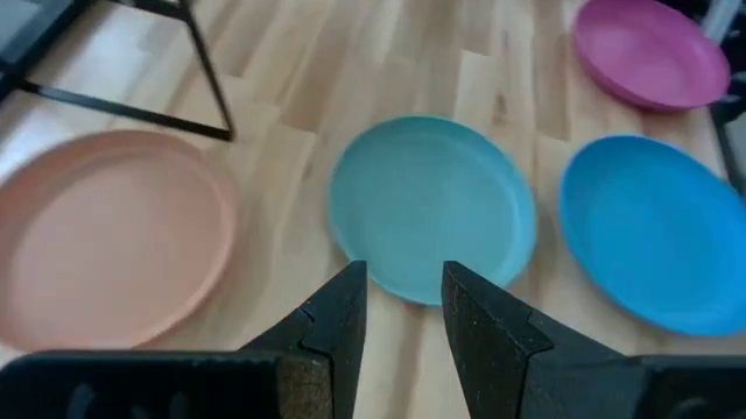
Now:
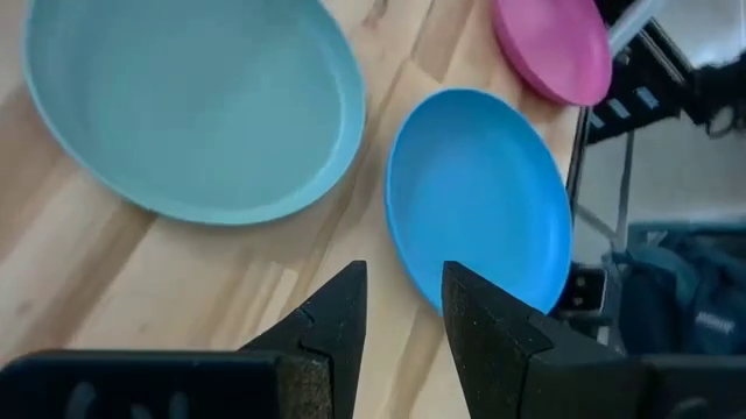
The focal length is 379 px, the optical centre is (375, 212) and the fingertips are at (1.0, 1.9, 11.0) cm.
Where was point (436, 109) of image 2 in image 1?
[584, 165]
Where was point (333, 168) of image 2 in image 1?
[523, 239]
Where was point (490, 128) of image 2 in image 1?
[630, 160]
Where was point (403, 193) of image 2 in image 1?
[582, 238]
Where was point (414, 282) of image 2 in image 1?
[627, 309]
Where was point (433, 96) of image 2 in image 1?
[576, 157]
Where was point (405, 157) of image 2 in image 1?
[574, 209]
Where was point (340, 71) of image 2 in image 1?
[497, 167]
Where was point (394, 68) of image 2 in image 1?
[529, 145]
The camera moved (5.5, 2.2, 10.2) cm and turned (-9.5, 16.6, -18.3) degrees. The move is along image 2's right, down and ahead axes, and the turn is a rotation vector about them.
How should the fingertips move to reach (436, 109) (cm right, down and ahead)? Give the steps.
In image 1: (584, 165)
Lens distortion: small
Corrected for the turn = (584, 165) rotated by (9.5, -16.6, 18.3) degrees = (475, 155)
Disparity in y = 155 − 109 = 46 px
Pixels from centre = 155 − 212 = -57 px
Depth = (focal length × move down − pixels from centre × move ahead) / disparity = (379 × 2.2 − (-57) × 10.2) / 46 = (833.8 − (-581.4)) / 46 = 1415.2 / 46 = 30.8 cm
Right of the camera = (x − centre x) × depth / focal length = (436 − 375) × 30.8 / 379 = 5.0 cm
Down from the camera = (y − centre y) × depth / focal length = (109 − 212) × 30.8 / 379 = -8.4 cm
From the fingertips = (right, down, depth) − fingertips = (5.0, -8.4, 30.8) − (1.0, 1.9, 11.0) = (4.0, -10.3, 19.8) cm
Is that point where the fingertips would close? no
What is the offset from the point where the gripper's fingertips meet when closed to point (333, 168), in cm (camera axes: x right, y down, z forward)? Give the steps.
In image 1: (523, 239)
Lens distortion: small
Corrected for the turn = (523, 239) rotated by (9.5, -16.6, 18.3) degrees = (402, 202)
Disparity in x = 402 − 333 = 69 px
Pixels from centre = 402 − 375 = 27 px
Depth = (focal length × move right − pixels from centre × move ahead) / disparity = (379 × 5.5 − 27 × 10.2) / 69 = (2084.5 − 275.4) / 69 = 1809.1 / 69 = 26.2 cm
Right of the camera = (x − centre x) × depth / focal length = (333 − 375) × 26.2 / 379 = -2.9 cm
Down from the camera = (y − centre y) × depth / focal length = (168 − 212) × 26.2 / 379 = -3.0 cm
From the fingertips = (right, down, depth) − fingertips = (-2.9, -3.0, 26.2) − (1.0, 1.9, 11.0) = (-3.9, -4.9, 15.2) cm
Is that point where the fingertips would close? no
